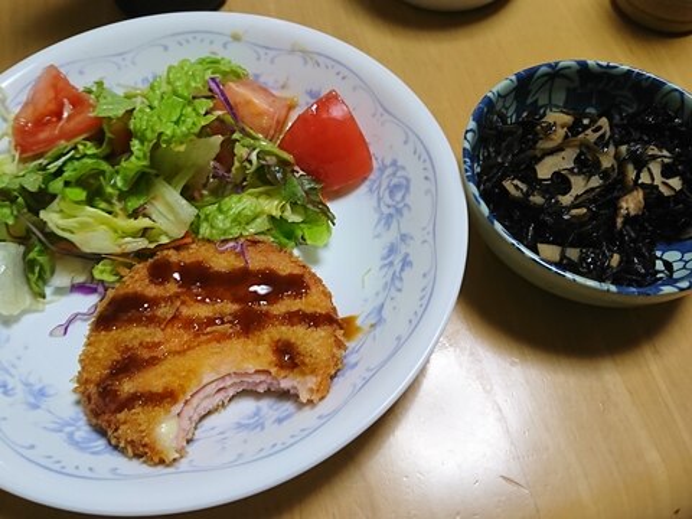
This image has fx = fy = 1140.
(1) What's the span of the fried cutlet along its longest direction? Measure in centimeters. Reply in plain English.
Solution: Somewhere around 9.0 cm.
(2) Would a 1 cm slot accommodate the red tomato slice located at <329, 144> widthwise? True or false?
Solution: false
